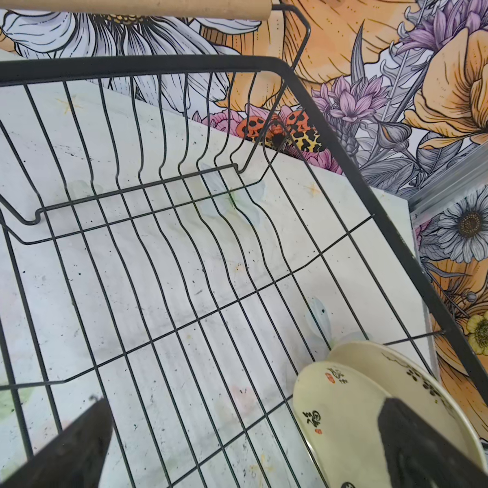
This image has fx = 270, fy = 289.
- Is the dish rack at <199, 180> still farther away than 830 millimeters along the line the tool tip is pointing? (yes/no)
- No
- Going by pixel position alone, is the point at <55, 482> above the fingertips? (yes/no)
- No
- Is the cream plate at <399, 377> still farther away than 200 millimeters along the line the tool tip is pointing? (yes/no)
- No
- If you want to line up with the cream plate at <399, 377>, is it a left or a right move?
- Right
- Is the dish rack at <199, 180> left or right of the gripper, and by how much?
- 64 millimeters to the left
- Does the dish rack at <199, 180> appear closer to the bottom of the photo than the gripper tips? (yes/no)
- No
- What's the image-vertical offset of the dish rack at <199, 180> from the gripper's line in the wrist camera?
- 5 millimeters up
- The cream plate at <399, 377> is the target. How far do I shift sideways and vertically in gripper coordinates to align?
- 139 millimeters to the right, 111 millimeters down
